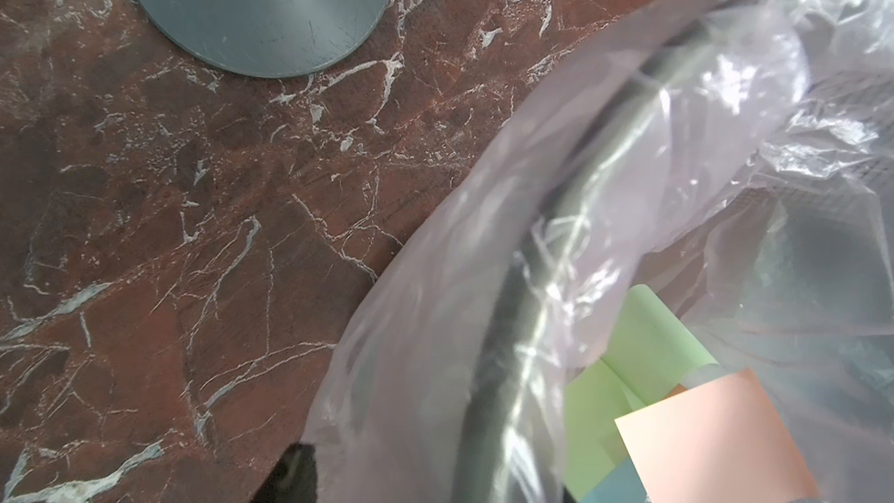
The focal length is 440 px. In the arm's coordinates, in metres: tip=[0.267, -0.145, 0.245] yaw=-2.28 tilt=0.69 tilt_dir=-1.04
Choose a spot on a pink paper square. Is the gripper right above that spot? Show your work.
Pink paper square: pixel (712, 453)
Spot straight below the gripper: (409, 460)
Error right in the image ~ 0.167 m
Error up in the image ~ -0.036 m
Image right, in the arm's axes = (cos(yaw), sin(yaw)) = (cos(-2.28), sin(-2.28)) = (-0.651, -0.759)
Image up, in the arm's axes = (-sin(yaw), cos(yaw)) = (0.759, -0.651)
Move = error right * image right + error up * image up = 0.167 * (-0.651, -0.759) + (-0.036) * (0.759, -0.651) = (-0.136, -0.103) m
Target = tip + move = (0.267, -0.145) + (-0.136, -0.103) = (0.131, -0.248) m
Distance to move = sqrt((-0.136)**2 + (-0.103)**2) = 0.171 m
Lined up (within 0.02 m)? 0.171 >= 0.02, so no
